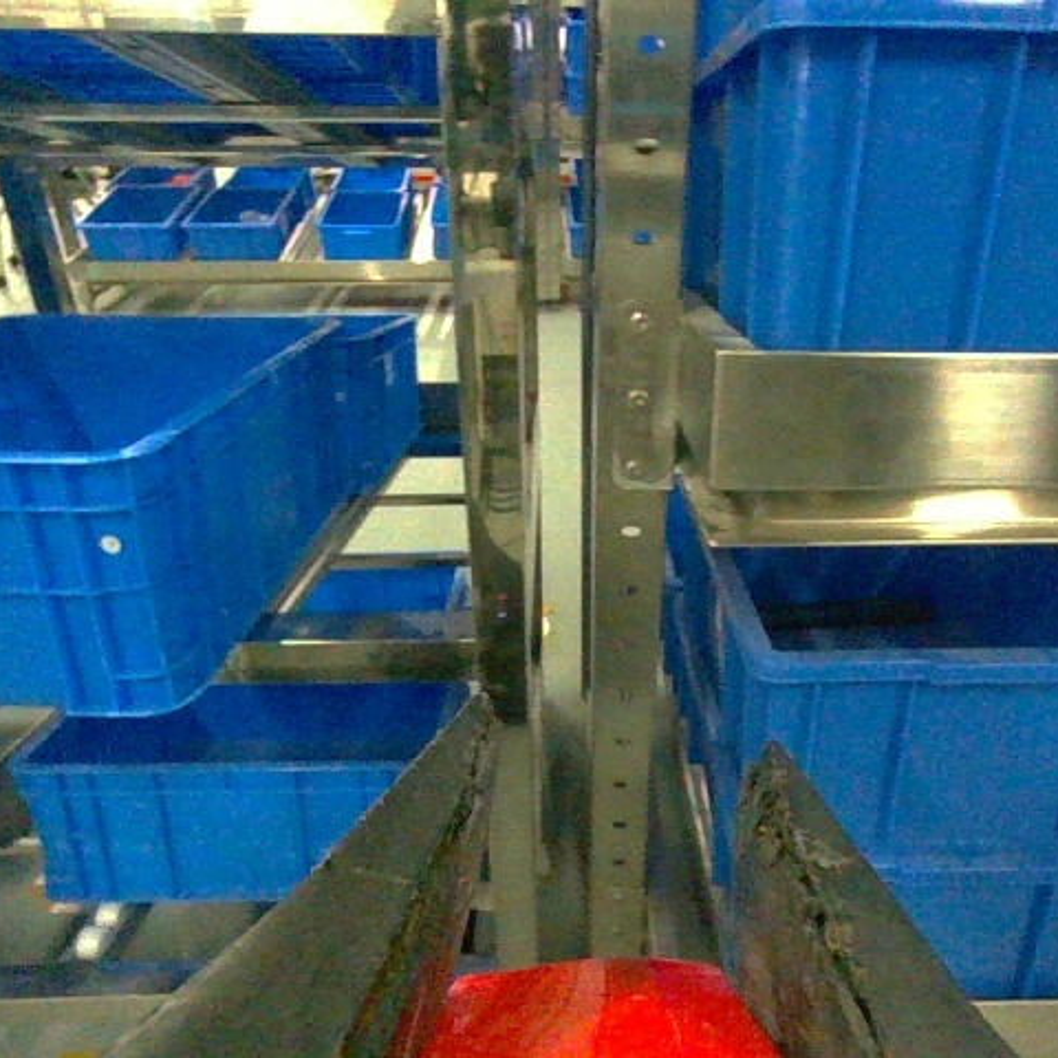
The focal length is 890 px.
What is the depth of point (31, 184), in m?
1.120
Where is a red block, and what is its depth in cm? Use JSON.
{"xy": [589, 1017], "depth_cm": 7.4}
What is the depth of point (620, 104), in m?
0.479
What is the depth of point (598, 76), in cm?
47.9
